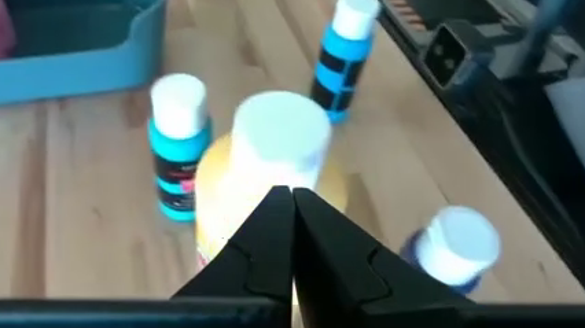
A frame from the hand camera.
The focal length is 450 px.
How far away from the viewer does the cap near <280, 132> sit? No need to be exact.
121 mm from the camera.
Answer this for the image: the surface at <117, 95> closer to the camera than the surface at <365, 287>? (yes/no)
No
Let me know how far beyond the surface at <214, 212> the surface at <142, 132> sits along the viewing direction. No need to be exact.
Roughly 185 mm farther from the camera.
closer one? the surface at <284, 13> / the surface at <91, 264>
The surface at <91, 264> is closest.
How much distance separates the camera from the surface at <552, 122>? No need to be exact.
I'd estimate 688 mm.
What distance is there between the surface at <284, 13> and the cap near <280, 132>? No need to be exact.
Best guess: 352 mm.
